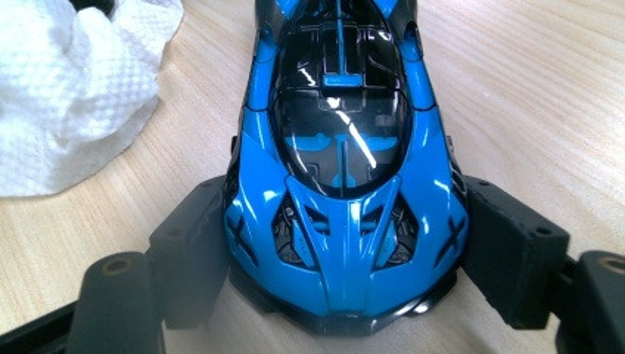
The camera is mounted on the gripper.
Checking: how far is the car located at (342, 192) from my camera right now? -> 8.3 cm
Depth reading at pixel (215, 180)? -> 8.8 cm
Is pixel (46, 297) farther from the camera than pixel (448, 37)? (yes/no) -> No
